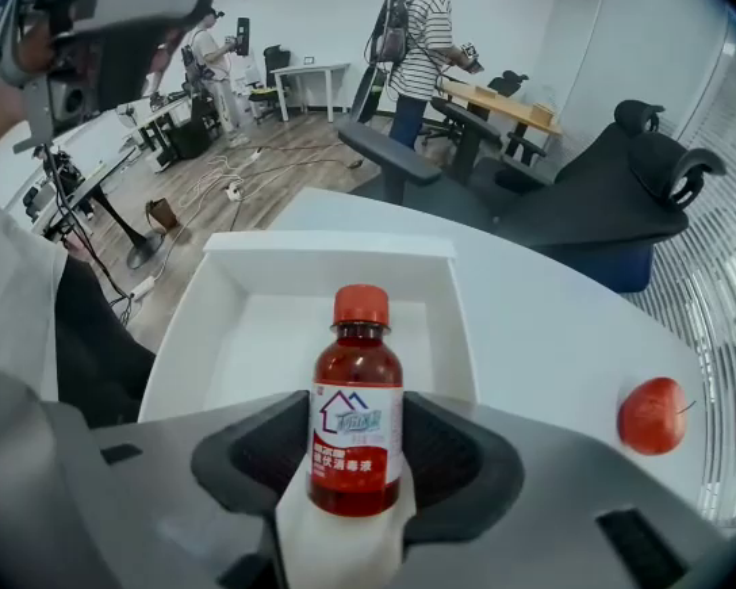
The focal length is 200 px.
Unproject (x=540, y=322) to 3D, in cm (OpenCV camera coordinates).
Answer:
(16.6, 2.8, 16.4)

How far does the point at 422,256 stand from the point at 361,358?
0.223ft

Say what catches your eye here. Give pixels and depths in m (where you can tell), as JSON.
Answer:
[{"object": "small bottle", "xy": [356, 410], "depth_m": 0.078}, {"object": "person", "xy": [430, 37]}, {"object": "white open box", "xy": [334, 248], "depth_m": 0.116}]

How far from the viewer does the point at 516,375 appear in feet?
0.465

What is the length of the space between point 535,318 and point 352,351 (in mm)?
182

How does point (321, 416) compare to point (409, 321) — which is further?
point (409, 321)

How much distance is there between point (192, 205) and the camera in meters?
1.266

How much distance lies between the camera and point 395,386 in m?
0.089

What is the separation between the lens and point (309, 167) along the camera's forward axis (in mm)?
1493

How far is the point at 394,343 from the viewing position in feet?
0.476

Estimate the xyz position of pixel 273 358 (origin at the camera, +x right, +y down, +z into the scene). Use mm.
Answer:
(-66, 45, 134)

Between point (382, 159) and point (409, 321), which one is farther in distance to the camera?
point (382, 159)

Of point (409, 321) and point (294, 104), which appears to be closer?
point (409, 321)

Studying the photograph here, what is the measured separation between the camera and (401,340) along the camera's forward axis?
146mm

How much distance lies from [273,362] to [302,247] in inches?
3.23

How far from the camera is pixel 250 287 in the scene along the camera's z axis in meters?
0.152

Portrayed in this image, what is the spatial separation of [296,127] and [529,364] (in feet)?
9.357

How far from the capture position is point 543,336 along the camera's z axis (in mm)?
157
